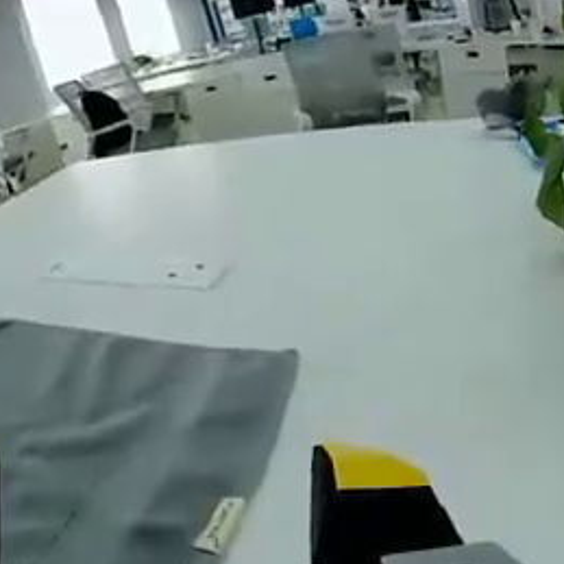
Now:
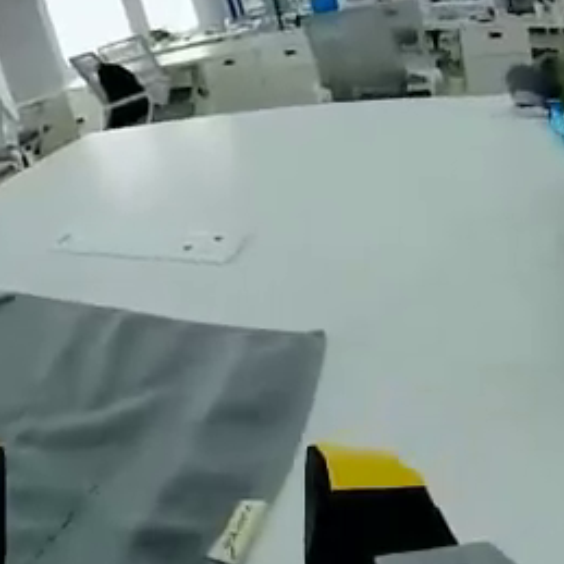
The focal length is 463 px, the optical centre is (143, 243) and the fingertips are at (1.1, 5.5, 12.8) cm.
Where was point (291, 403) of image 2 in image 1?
[266, 414]
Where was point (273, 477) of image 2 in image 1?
[250, 478]
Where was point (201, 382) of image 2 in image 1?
[183, 399]
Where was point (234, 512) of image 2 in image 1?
[216, 508]
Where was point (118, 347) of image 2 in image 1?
[110, 367]
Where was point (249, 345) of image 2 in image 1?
[228, 364]
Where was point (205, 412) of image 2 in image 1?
[190, 423]
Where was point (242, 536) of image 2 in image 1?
[224, 529]
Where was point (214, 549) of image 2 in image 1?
[199, 540]
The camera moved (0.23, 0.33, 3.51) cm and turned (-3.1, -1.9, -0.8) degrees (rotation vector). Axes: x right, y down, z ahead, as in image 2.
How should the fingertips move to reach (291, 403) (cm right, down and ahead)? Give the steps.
In image 1: (266, 414)
Lens distortion: too large to triangulate
Estimated depth ≈ 26.5 cm
Right of the camera ≈ 9.2 cm
Down from the camera ≈ 10.0 cm
Offset = (right, down, depth) − fingertips = (9.2, 10.0, 26.5) − (1.1, 5.5, 12.8) = (8.1, 4.5, 13.7) cm
Between the fingers? no
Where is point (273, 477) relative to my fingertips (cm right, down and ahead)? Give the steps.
In image 1: (250, 478)
Lens distortion: large, but it mostly cancels out here
With the camera's turn undone = (250, 478) rotated by (3.1, 1.9, 0.8) degrees = (260, 451)
Parallax in y = 451 − 477 = -26 px
Pixels from centre = 451 − 243 = 208 px
Depth = (focal length × move down − pixels from centre × move ahead) / parallax = (463 × 0.33 − 208 × 3.51) / (-26) = (152.79 − 730.08) / (-26) = -577.29 / (-26) = 22.2 cm
Right of the camera ≈ 7.1 cm
Down from the camera ≈ 12.8 cm
Offset = (right, down, depth) − fingertips = (7.1, 12.8, 22.2) − (1.1, 5.5, 12.8) = (6.0, 7.3, 9.4) cm
Between the fingers? no
